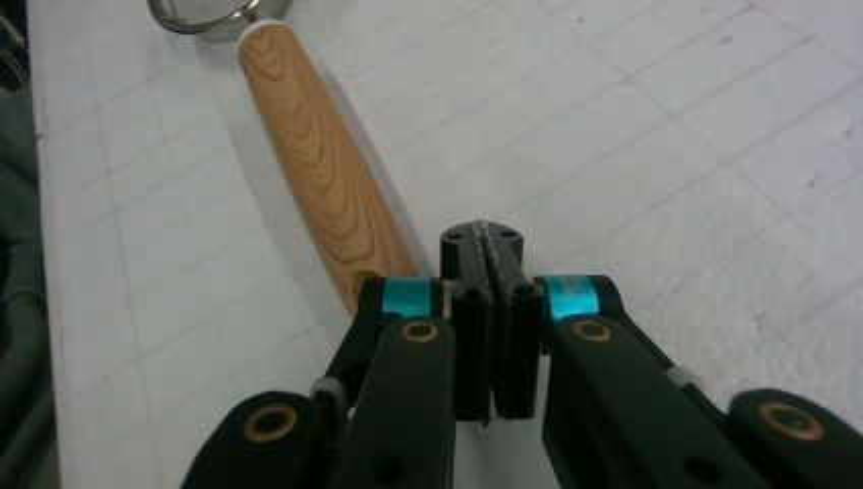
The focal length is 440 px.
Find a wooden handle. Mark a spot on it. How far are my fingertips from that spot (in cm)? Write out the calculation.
Where the fingertips would meet: at (466, 269), depth ≈ 11.2 cm
Wooden handle: at (330, 180), depth ≈ 11.8 cm
Ahead = object depth - fingertip depth = 11.8 - 11.2 = 0.6 cm
Right of the fingertips ≈ -3.6 cm
Down from the fingertips ≈ -2.3 cm
Distance = sqrt(ahead^2 + right^2 + down^2) = sqrt(0.6^2 + (-3.6)^2 + (-2.3)^2) = 4.3 cm
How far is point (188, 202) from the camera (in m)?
0.149
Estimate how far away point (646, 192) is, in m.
0.118
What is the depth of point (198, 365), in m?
0.122
